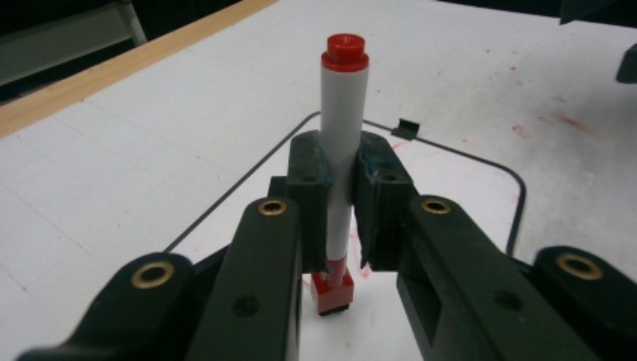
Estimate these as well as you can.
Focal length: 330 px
If you stretched a string from the surface at x=356, y=149 straight to the white marker at x=341, y=127, how long would it be in centimeters? Leave out the unit. Answer: 1.1
the white marker at x=341, y=127 vs the surface at x=105, y=164, which is further away Answer: surface at x=105, y=164
Give me the depth of the surface at x=208, y=149. (Unit: centimeters) Leave out the unit. Answer: 24.3
